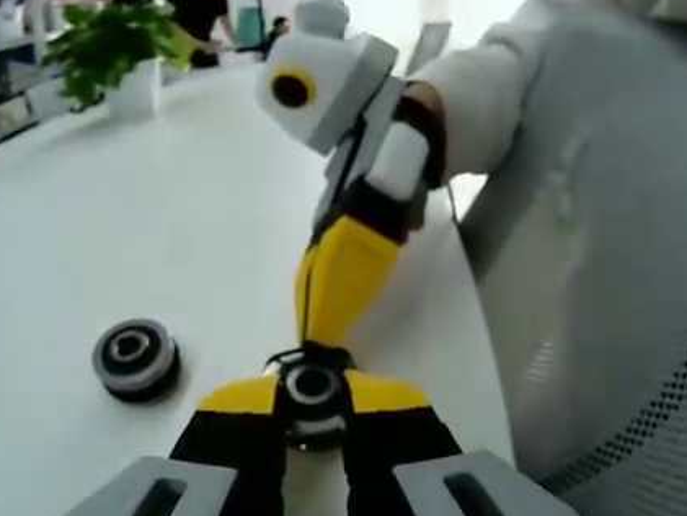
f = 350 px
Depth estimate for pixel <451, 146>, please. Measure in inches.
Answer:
8.1 in
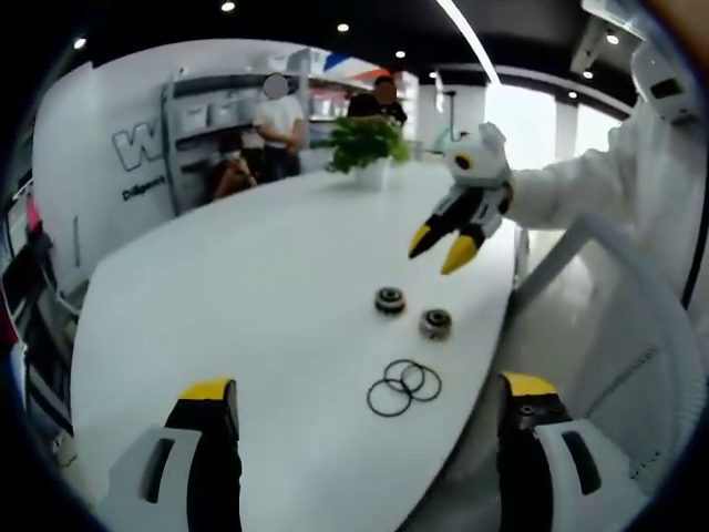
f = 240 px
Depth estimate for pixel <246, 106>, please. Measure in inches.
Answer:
61.7 in
